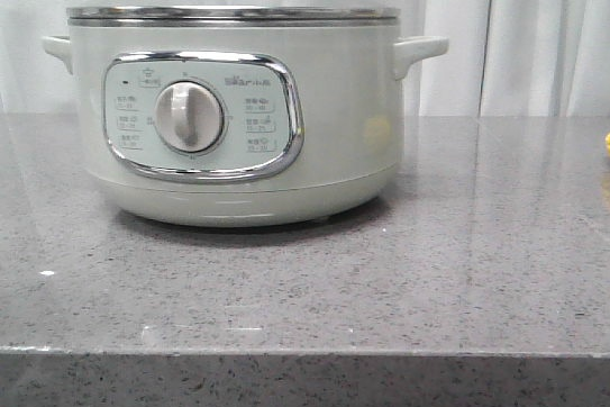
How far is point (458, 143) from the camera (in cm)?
84.2
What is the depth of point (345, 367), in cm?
25.4
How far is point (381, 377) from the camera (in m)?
0.256
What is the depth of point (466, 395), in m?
0.259
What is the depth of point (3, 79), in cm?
83.0
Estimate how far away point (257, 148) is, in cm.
32.7
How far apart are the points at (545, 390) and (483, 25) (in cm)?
66.9
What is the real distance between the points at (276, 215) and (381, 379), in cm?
14.7
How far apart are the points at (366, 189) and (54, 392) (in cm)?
22.7
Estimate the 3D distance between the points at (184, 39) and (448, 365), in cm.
23.2
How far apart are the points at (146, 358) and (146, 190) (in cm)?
13.8
